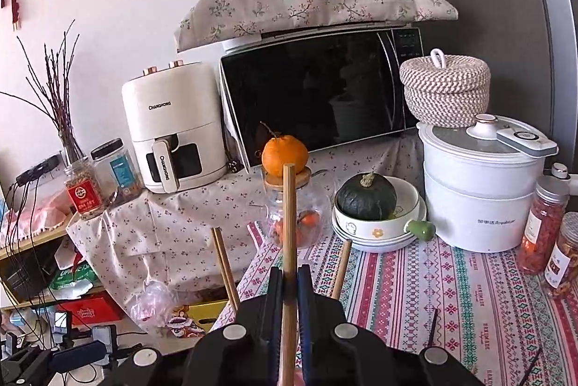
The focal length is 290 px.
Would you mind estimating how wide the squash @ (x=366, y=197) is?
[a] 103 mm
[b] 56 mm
[a] 103 mm
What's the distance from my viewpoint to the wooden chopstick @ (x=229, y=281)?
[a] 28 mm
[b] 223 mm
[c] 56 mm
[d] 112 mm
[b] 223 mm
